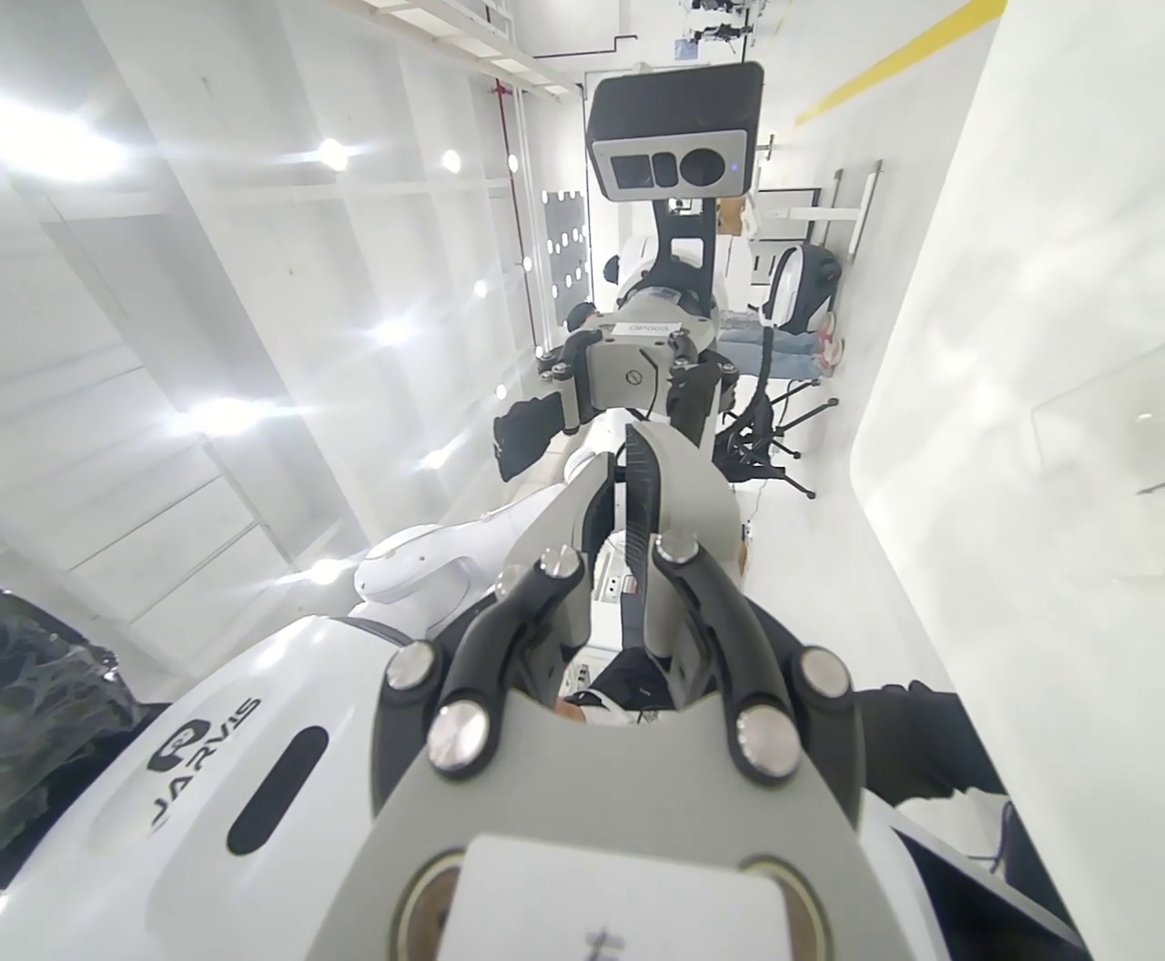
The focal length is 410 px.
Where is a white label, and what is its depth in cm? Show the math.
Position in the image: (528, 899)
Endpoints: (454, 898), (782, 898)
Span in the image = 782 - 454 = 328 px
Actual span ~ 3.7 cm
Distance from the camera = focal length * actual span / span in the image = 410 * 3.7 / 328 = 4.6 cm
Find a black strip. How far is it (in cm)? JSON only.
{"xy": [297, 762], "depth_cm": 29.2}
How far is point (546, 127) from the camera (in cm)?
579.3
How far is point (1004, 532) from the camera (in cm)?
28.0
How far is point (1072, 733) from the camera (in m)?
0.218
